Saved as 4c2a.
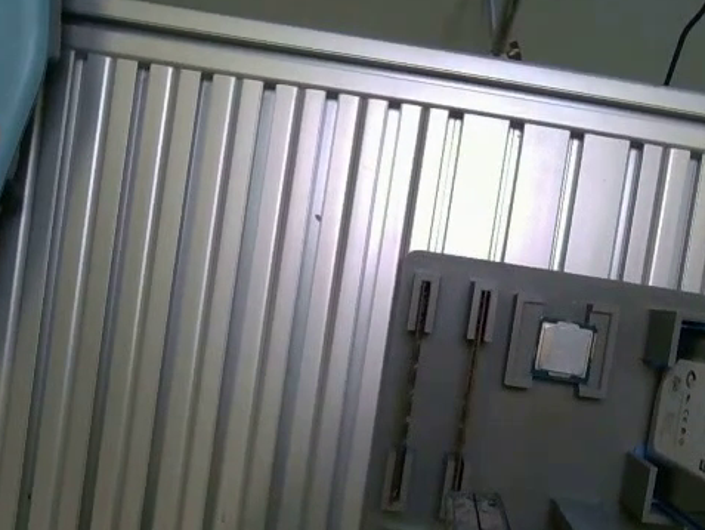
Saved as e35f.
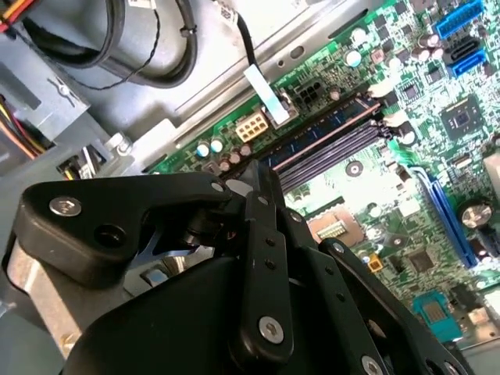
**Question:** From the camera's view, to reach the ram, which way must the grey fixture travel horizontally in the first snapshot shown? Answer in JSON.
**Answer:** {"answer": "left"}

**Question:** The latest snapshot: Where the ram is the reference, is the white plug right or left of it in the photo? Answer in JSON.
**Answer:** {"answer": "left"}

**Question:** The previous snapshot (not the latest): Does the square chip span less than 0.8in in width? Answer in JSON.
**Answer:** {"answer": false}

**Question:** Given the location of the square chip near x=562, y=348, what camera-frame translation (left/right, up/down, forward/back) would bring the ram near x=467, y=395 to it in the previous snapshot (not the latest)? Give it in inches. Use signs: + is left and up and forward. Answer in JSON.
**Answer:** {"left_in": -2.3, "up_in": 1.2, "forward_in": -0.3}

